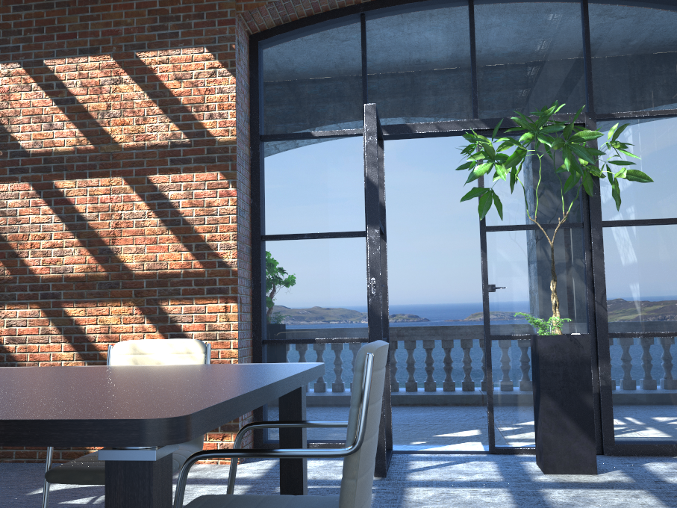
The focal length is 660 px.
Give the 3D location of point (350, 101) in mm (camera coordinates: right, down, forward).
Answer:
(96, -1226, 5369)

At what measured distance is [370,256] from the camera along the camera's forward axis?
4370 mm

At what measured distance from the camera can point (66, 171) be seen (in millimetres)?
5117

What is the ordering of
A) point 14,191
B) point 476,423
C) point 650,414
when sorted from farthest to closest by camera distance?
1. point 476,423
2. point 14,191
3. point 650,414

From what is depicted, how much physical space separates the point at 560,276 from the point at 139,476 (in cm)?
427

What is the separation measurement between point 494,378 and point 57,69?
13.6ft

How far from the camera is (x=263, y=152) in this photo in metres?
5.42

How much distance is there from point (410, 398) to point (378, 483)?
12.8ft

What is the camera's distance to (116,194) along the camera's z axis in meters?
5.04

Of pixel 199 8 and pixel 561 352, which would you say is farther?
pixel 199 8

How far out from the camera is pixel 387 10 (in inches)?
211

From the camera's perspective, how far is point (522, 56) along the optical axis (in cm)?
522

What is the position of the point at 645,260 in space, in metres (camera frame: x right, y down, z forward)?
(2.28, 0.05, 4.94)

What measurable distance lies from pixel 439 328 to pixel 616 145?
4.24 m

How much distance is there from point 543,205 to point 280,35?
2.51 m

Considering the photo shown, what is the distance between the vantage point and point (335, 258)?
17.2 ft

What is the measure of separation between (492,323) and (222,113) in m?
2.59

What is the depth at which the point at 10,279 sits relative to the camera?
5088 mm

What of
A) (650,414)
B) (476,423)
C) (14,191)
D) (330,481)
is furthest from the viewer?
(476,423)

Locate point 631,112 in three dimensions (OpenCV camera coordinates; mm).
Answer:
(2213, -1066, 5026)

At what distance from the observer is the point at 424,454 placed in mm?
4925

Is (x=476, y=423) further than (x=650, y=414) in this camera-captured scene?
Yes

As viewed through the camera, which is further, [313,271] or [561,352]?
[313,271]
